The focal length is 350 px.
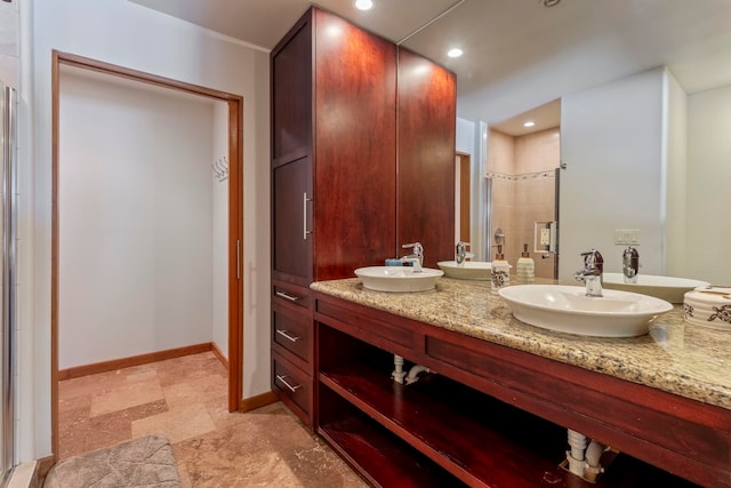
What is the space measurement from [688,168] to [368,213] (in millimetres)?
1355

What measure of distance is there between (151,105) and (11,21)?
1.51m

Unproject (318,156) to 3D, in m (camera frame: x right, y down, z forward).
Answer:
(-0.25, -0.46, 1.81)

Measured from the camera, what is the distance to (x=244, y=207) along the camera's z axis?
7.14 ft

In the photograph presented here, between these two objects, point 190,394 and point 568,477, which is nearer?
point 568,477

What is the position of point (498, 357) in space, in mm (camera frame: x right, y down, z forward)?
(353, 300, 923)

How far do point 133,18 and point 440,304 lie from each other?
2.13 metres

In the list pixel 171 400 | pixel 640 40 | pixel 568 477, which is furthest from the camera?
pixel 171 400

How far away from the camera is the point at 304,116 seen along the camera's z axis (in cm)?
187

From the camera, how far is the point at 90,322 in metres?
2.74

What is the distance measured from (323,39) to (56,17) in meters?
1.25

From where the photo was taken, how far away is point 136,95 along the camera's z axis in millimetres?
2869

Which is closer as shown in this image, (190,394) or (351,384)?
(351,384)

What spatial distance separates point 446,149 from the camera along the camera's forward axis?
201 cm

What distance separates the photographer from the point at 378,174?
2033 mm

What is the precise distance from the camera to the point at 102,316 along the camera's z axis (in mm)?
2777

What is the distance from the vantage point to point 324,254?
184 centimetres

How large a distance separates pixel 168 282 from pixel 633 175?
3.30m

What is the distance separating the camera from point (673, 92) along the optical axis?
1.22m

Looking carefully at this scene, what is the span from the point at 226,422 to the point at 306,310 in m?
0.90

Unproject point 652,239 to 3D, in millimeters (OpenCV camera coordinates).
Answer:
(1032, -16, 1250)

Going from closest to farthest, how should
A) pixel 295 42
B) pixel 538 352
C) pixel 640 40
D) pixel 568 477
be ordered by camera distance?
pixel 538 352 → pixel 568 477 → pixel 640 40 → pixel 295 42

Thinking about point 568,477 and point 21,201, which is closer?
point 568,477
